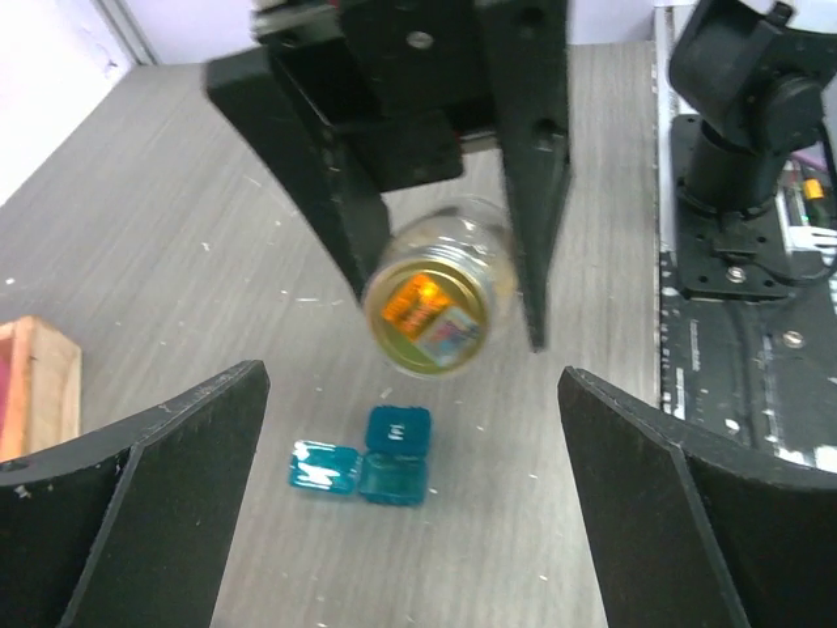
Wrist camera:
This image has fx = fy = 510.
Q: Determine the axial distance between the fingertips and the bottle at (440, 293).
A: 0.017 metres from the fingertips.
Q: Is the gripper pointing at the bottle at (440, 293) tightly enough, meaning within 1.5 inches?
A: Yes
